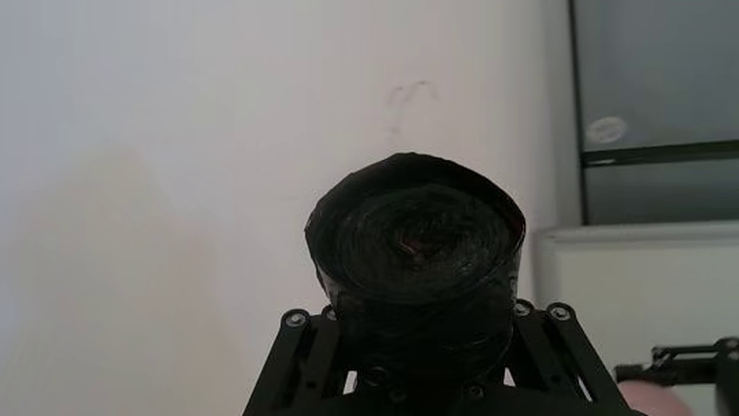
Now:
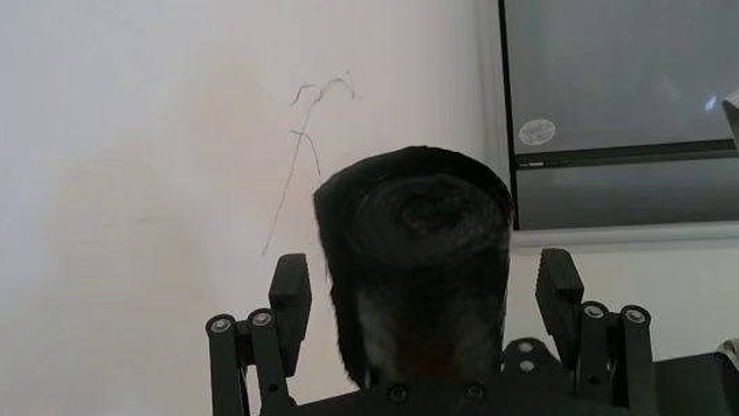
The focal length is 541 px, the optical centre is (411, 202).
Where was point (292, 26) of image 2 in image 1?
[386, 37]
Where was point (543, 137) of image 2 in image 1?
[613, 135]
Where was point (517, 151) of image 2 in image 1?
[586, 148]
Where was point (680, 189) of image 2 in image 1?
out of view
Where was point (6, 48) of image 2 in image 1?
[191, 66]
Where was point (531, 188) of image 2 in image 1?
[602, 184]
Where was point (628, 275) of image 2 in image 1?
[701, 271]
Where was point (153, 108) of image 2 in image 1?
[284, 110]
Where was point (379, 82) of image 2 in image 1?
[458, 84]
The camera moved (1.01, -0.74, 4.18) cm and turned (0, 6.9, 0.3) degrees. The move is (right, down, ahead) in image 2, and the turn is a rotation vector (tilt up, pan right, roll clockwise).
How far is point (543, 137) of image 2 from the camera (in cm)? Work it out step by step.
In image 1: (613, 135)
Lens distortion: small
With the camera's turn undone = (613, 135) rotated by (0, -6.9, -0.3) degrees = (541, 137)
Disparity in x = 541 - 543 = -2 px, too small to triangulate
Depth ≈ 97.4 cm
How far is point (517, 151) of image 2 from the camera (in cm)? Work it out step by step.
In image 1: (586, 148)
Lens distortion: small
With the camera's turn undone = (586, 148) rotated by (0, -6.9, -0.3) degrees = (516, 149)
Disparity in y = 149 - 151 = -2 px, too small to triangulate
Depth ≈ 99.2 cm
